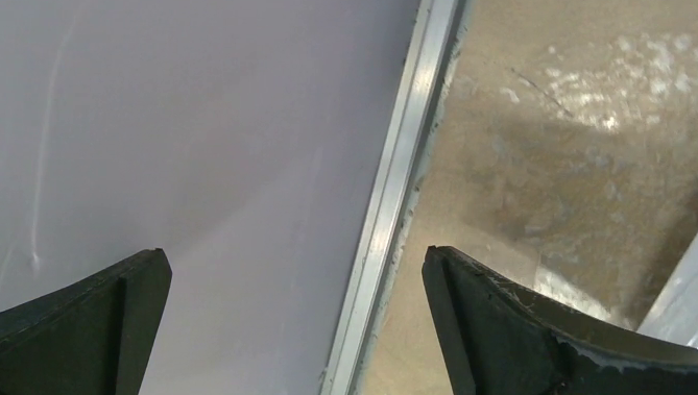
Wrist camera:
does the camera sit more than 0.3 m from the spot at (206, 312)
no
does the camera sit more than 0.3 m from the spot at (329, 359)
no
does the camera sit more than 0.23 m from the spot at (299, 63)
no
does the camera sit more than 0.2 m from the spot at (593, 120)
no
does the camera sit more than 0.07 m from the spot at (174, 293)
yes
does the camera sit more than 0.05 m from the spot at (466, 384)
yes
